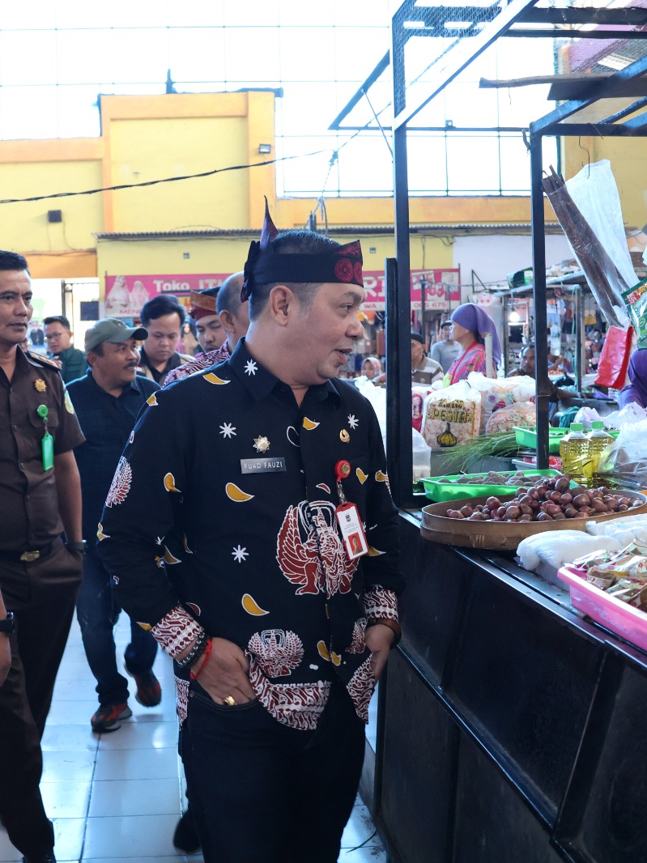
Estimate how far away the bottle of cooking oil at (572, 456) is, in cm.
349.4
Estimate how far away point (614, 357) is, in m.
4.99
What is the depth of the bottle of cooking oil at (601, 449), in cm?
351.0
